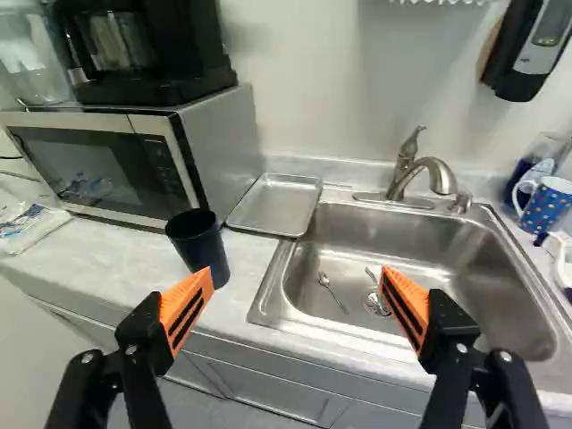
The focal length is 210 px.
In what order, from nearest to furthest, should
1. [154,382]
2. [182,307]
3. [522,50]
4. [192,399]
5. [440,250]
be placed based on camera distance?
1. [154,382]
2. [182,307]
3. [522,50]
4. [440,250]
5. [192,399]

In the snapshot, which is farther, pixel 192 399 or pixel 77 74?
pixel 192 399

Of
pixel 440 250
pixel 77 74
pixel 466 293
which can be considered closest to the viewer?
pixel 77 74

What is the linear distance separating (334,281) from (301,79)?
2.174ft

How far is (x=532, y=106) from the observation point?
55.8 cm

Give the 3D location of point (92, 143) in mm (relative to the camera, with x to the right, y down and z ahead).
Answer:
(-436, -175, 454)

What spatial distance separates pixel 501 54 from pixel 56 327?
1.552 meters

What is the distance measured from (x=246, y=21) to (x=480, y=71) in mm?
654

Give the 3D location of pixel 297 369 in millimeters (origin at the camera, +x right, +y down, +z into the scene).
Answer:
(6, 307, 452)

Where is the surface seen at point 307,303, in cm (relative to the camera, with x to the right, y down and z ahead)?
(4.0, 25.0, 67.7)

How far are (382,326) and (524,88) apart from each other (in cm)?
70.0

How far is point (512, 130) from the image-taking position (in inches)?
23.83

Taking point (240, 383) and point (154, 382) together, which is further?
point (240, 383)

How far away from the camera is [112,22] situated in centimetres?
41.8

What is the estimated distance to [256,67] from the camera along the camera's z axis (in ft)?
2.190

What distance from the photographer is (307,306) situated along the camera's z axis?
669 mm

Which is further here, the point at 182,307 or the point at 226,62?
the point at 226,62

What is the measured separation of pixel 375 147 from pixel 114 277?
847 mm

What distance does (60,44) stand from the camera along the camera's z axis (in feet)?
1.414

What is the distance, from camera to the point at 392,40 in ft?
1.825

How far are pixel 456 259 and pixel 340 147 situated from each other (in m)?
0.541

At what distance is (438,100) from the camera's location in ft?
2.012

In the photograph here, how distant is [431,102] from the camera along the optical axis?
62.0cm
